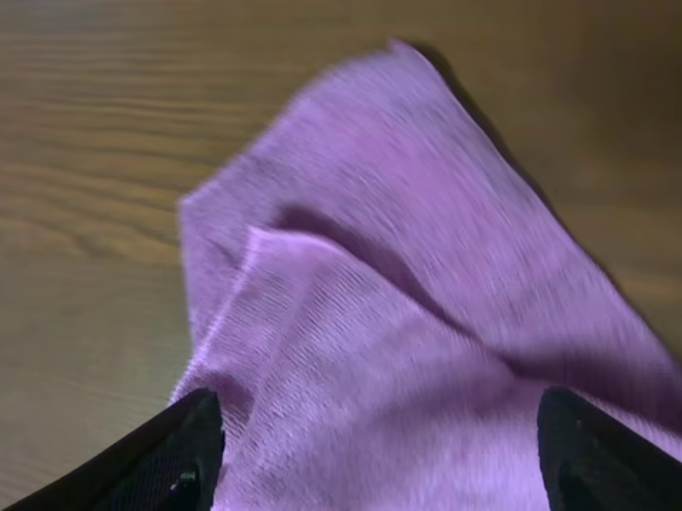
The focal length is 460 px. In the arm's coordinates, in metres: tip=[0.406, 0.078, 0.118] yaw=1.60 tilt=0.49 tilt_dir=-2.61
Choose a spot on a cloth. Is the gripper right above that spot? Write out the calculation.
Cloth: pixel (401, 298)
Where the gripper would land: (442, 325)
Gap right in the image ≈ -0.020 m
Gap up in the image ≈ 0.013 m
Image right, in the arm's axes = (cos(yaw), sin(yaw)) = (cos(1.60), sin(1.60)) = (-0.029, 1.000)
Image up, in the arm's axes = (-sin(yaw), cos(yaw)) = (-1.000, -0.029)
Move = gap right × image right + gap up × image up = -0.020 × (-0.029, 1.000) + 0.013 × (-1.000, -0.029) = (-0.012, -0.020) m
Goal = tip + move = (0.406, 0.078) + (-0.012, -0.020) = (0.394, 0.058) m
Length of the move = √((-0.012)² + (-0.020)²) = 0.023 m
Lined up (within 0.02 m)? 0.023 ≥ 0.02, so no
